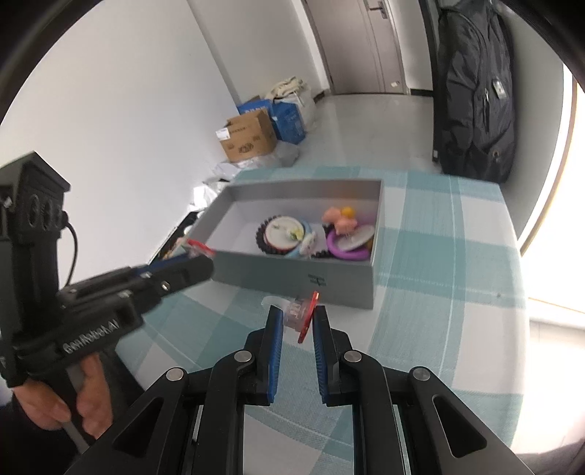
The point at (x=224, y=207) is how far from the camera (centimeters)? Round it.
26cm

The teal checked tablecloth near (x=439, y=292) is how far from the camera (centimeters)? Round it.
17cm

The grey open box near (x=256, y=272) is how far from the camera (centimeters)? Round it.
19cm

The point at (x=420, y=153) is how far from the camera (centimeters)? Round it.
100cm

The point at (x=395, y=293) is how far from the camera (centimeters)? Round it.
18cm

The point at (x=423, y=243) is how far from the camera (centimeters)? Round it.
20cm

